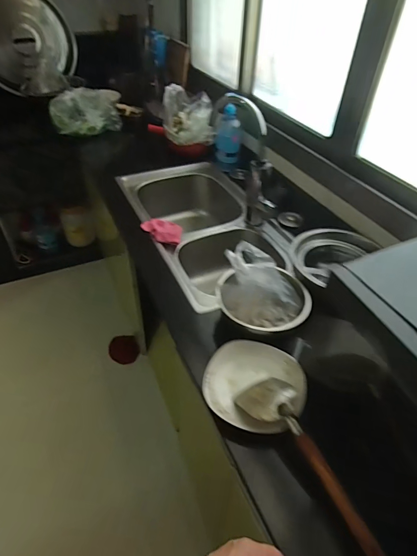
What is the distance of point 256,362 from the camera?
724 millimetres

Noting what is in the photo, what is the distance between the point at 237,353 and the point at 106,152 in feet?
4.185

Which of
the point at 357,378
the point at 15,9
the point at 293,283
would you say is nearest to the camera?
the point at 357,378

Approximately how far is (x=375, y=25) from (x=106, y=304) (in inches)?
78.16

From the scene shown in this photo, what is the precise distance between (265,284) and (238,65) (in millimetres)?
920

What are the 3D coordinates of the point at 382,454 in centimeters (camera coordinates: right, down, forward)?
(31.3, 31.6, 63.0)

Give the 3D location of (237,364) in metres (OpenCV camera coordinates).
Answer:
(0.060, 0.177, 0.719)

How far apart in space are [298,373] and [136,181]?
94.1 cm

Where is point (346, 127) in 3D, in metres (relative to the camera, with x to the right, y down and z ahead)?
(0.377, -0.411, 0.955)

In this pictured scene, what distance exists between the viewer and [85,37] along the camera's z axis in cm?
180.5

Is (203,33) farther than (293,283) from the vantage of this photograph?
Yes

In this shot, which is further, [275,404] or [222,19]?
[222,19]

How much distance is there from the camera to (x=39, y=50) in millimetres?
1755

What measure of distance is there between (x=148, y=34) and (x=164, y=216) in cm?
83.1

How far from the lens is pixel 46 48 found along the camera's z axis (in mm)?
1785

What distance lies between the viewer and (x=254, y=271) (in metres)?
0.732

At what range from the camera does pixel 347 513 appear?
51.9 cm

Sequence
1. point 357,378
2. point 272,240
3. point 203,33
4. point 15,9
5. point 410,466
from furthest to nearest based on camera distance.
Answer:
point 15,9 → point 203,33 → point 272,240 → point 357,378 → point 410,466

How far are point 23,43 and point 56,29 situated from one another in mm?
186

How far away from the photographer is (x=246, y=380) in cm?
70.5

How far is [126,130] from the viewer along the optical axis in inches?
63.53

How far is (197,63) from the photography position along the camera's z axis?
1.527m

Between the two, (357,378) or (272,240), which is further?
(272,240)
